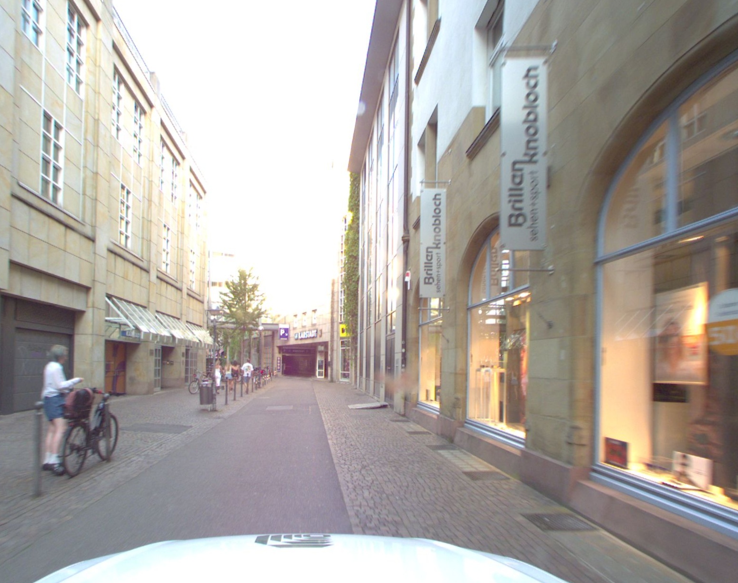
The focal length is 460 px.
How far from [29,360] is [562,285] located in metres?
13.2

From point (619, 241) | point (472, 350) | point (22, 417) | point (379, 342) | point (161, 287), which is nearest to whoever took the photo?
point (619, 241)

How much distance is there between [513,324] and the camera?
798 centimetres

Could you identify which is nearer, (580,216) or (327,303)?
(580,216)

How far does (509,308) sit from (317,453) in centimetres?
385

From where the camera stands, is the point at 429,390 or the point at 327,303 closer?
the point at 429,390

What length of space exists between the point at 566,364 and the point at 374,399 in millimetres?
13302

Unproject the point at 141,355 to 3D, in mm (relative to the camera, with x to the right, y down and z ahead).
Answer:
(-10116, 2751, 19005)

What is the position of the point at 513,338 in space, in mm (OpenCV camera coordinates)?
(2252, 792, 7988)

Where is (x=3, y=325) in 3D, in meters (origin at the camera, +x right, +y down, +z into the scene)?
(-9.44, 0.78, 10.53)

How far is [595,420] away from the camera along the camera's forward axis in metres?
5.06

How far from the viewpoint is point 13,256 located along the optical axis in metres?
10.2

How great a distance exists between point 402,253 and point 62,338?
1099 centimetres

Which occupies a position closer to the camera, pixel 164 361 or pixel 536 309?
pixel 536 309

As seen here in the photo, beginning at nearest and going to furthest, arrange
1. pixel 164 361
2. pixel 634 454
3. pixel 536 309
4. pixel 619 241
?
pixel 634 454, pixel 619 241, pixel 536 309, pixel 164 361

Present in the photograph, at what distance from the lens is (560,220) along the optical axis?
5658 millimetres

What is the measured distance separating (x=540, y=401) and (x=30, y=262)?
12.1 metres

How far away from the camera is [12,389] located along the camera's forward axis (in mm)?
10518

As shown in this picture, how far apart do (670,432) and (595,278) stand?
1.71m

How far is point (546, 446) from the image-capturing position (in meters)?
5.51

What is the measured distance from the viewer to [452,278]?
31.3 feet

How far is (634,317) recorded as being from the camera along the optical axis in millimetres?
5365

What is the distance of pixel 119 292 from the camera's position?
16.3 m
